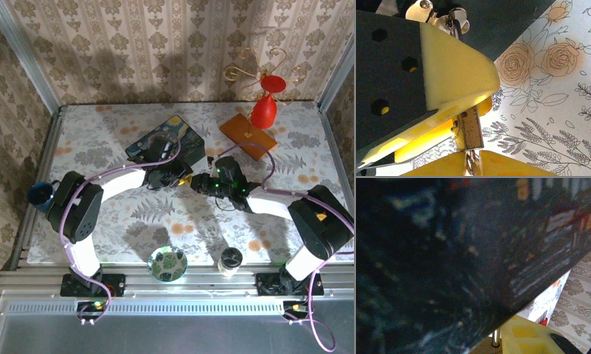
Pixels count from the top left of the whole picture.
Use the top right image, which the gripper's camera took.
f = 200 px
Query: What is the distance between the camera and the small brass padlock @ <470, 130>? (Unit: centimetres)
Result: 8.7 cm
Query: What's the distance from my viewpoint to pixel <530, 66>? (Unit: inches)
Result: 6.7 in
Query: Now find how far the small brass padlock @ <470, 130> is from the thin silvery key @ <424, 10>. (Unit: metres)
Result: 0.070 m
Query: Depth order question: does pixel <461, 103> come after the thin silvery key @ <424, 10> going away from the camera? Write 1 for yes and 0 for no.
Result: 0
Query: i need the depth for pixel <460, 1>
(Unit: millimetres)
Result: 115 mm
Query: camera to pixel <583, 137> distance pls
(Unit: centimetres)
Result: 13.5 cm
